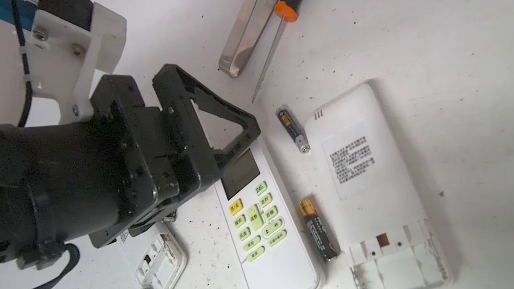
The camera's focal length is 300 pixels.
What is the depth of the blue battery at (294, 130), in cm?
23.8
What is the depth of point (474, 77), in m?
0.175
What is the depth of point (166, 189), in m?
0.145
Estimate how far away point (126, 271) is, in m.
0.313
